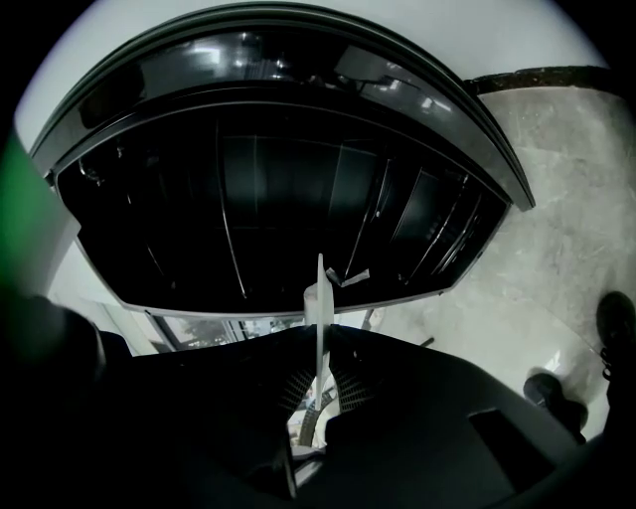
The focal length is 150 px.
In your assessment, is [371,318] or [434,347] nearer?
[434,347]

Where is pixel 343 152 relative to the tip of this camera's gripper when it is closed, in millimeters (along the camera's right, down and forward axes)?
(56, -326, 254)

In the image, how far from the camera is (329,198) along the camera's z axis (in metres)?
0.431

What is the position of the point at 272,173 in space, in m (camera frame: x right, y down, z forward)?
(-0.134, -0.207, 0.349)

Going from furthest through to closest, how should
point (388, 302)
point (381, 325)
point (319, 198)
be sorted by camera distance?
point (381, 325) > point (319, 198) > point (388, 302)

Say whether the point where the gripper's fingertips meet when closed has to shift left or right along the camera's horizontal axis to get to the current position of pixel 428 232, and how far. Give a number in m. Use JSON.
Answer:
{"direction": "right", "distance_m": 0.357}

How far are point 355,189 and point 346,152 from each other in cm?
11.3

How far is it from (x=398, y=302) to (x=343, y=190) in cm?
35.3

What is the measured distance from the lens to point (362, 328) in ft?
3.167

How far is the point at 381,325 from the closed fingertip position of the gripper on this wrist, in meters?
0.936

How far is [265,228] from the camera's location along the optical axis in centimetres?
42.5

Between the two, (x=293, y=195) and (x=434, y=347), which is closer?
(x=293, y=195)

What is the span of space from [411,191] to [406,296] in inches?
10.89

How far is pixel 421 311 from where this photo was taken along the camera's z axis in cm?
58.4

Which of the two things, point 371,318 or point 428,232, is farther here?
point 371,318

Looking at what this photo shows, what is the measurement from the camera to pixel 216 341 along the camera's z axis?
1.109 meters

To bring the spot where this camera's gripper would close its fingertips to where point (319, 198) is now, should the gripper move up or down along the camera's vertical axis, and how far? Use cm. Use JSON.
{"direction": "up", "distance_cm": 21.5}

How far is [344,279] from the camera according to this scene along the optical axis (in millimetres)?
334

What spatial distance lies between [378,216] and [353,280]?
0.281 meters

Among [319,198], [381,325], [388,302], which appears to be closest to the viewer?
[388,302]

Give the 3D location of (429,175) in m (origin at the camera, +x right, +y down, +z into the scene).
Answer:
(0.272, -0.204, 0.320)

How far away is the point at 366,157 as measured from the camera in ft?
1.254

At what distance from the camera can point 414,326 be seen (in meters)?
0.613

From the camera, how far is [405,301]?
37.4cm

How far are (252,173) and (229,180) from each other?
0.215 feet

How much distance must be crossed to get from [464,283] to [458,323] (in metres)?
0.148

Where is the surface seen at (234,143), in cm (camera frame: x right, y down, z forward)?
(-21.7, -26.2, 27.9)
